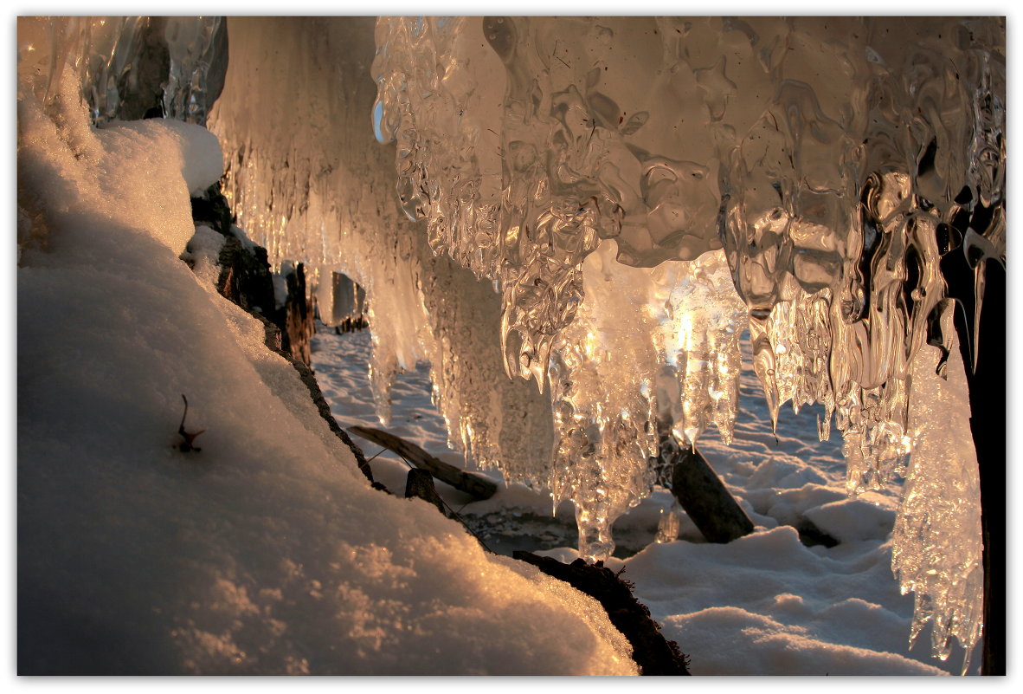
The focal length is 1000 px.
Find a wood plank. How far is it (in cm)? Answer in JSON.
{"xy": [430, 463], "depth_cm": 250.6}
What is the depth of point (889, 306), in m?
1.109
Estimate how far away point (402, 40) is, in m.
1.233
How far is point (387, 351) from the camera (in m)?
2.003
